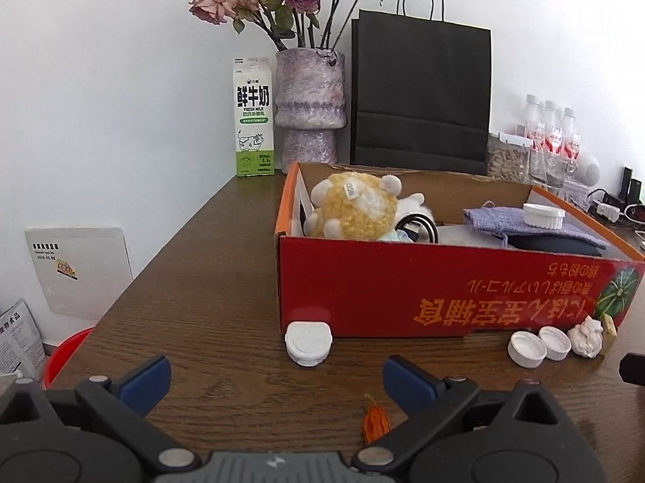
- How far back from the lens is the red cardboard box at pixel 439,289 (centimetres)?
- 19.1 cm
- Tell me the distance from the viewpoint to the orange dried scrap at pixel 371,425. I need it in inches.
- 5.9 in
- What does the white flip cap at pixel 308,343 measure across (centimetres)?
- 2.8 cm
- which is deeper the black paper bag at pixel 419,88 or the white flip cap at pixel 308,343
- The black paper bag
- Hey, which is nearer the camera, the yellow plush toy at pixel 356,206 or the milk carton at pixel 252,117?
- The yellow plush toy
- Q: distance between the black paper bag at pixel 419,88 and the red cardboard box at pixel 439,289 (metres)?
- 0.487 m
